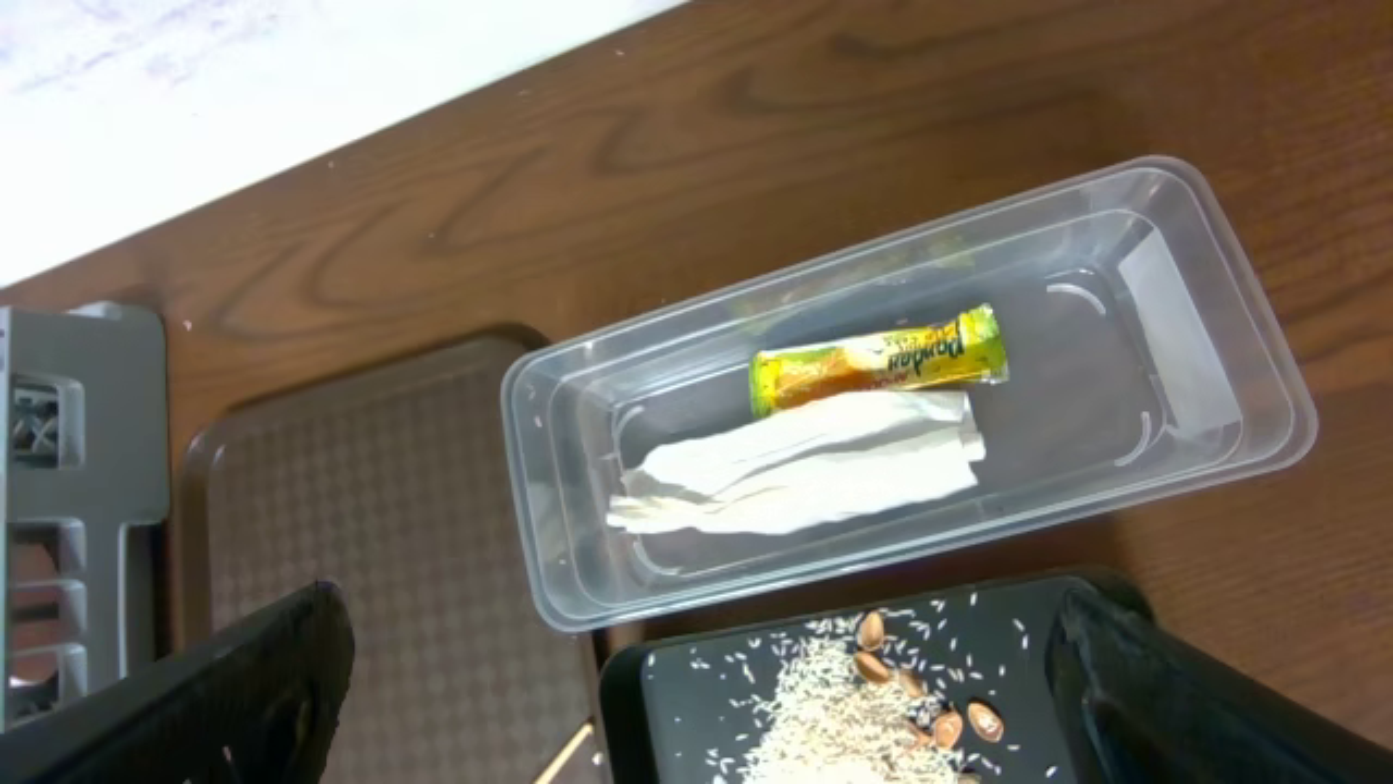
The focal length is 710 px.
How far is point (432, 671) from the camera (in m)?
0.437
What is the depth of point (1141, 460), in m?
0.348
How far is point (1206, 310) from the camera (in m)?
0.292
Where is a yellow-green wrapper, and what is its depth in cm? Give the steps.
Position in the image: (950, 351)
Edges: (751, 379), (1000, 342)
Span in pixels = √((1000 - 751)² + (379 - 342)²) = 252 px
Real span ≈ 12.9 cm
Depth = focal length × real span / span in pixels = 710 × 12.9 / 252 = 36.3 cm
